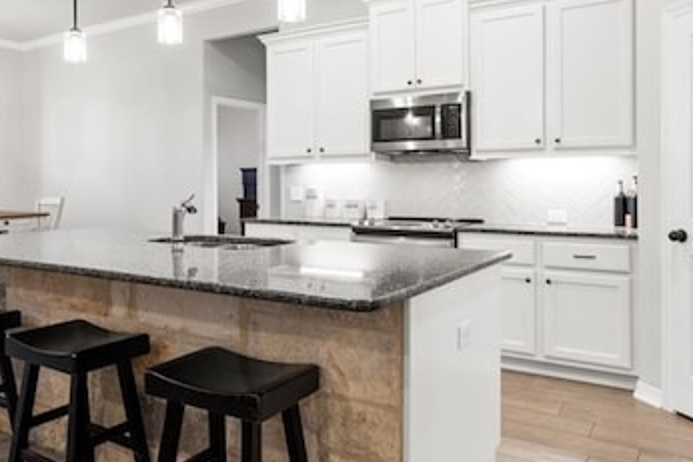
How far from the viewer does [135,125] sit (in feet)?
21.4

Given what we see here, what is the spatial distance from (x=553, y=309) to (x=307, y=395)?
2.46 meters

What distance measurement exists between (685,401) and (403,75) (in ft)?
8.62

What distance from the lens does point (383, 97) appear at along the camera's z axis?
465cm

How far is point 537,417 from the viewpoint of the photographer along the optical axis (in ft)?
11.2

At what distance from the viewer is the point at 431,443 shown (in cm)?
208

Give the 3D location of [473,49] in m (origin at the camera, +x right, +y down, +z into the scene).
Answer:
(0.86, -1.26, 4.31)

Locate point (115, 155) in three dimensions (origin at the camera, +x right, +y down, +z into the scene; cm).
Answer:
(-257, -85, 674)

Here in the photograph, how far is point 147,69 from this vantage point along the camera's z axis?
637cm

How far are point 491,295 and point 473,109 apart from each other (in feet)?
6.95

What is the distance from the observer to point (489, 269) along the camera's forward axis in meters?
2.59

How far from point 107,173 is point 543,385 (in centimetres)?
505

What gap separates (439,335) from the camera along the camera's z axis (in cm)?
211

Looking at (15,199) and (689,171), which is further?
(15,199)

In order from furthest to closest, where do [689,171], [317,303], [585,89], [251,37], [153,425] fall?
[251,37]
[585,89]
[689,171]
[153,425]
[317,303]

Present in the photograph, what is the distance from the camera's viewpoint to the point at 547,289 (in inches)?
157

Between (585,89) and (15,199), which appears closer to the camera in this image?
(585,89)

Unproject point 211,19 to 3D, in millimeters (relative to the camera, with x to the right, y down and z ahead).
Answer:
(-1313, -2058, 5854)

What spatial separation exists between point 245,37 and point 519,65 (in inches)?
127

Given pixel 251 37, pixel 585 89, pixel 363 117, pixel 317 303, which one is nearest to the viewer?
pixel 317 303

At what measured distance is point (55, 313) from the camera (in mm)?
2789

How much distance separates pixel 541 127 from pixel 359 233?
1.40 metres

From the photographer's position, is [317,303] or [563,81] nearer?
[317,303]
